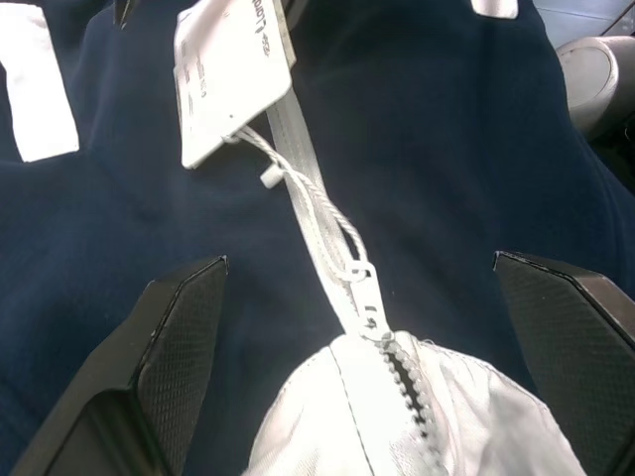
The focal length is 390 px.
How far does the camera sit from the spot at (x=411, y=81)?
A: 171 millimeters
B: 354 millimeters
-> A
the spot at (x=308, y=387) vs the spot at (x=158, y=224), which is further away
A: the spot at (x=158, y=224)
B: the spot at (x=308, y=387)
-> A
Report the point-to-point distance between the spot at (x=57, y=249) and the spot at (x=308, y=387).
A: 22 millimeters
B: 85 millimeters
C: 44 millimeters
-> B
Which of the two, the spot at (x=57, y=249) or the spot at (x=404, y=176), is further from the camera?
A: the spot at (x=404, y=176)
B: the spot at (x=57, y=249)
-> A
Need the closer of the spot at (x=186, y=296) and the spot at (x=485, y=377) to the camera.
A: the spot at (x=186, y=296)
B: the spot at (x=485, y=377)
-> A
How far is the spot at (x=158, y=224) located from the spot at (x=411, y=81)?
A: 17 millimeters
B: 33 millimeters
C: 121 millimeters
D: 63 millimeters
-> C
